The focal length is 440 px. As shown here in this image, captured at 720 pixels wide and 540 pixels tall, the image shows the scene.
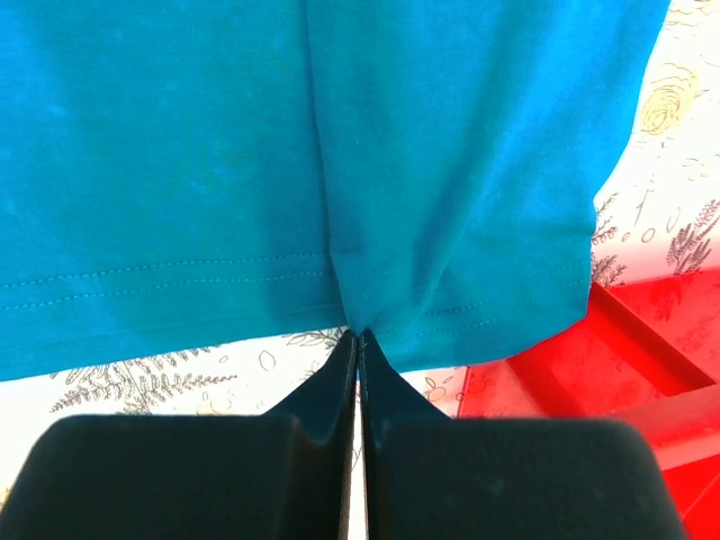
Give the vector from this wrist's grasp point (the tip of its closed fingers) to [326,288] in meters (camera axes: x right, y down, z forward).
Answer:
(-0.010, -0.015, -0.005)

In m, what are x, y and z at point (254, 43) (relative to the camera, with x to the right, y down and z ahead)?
(-0.024, -0.053, 0.101)

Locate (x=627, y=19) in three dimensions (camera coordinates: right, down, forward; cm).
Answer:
(7.2, -6.9, 11.8)

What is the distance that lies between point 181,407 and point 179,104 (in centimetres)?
10.9

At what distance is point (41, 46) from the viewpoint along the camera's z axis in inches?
3.57

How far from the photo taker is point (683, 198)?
17.1 cm

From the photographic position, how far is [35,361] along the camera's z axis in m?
0.132

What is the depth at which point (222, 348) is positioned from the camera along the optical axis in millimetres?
152

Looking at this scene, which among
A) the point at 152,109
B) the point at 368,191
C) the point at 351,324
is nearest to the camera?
the point at 152,109

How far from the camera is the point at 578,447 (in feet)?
0.105

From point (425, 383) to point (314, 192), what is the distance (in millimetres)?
106

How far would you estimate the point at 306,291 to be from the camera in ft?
0.468

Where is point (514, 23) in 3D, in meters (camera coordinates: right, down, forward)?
(0.038, -0.063, 0.109)

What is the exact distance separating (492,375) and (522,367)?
0.064 feet

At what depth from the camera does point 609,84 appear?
127mm

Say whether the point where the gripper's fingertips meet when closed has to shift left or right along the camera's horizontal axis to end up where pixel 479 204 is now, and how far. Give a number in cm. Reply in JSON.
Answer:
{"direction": "right", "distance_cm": 3.8}

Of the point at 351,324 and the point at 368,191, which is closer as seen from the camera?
the point at 368,191

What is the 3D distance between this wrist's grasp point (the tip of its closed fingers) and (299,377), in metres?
0.037

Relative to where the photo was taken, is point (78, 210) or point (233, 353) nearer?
point (78, 210)

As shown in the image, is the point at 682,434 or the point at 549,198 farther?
the point at 549,198

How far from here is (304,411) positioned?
77 millimetres

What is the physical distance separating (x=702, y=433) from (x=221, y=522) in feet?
0.403

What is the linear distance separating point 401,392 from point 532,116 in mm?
88

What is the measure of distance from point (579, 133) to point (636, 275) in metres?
0.090

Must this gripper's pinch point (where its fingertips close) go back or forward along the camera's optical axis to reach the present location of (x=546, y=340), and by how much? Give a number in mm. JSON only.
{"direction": "forward", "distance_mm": 22}

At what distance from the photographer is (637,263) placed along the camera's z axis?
18.6cm

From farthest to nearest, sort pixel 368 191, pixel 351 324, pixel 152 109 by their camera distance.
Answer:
pixel 351 324, pixel 368 191, pixel 152 109
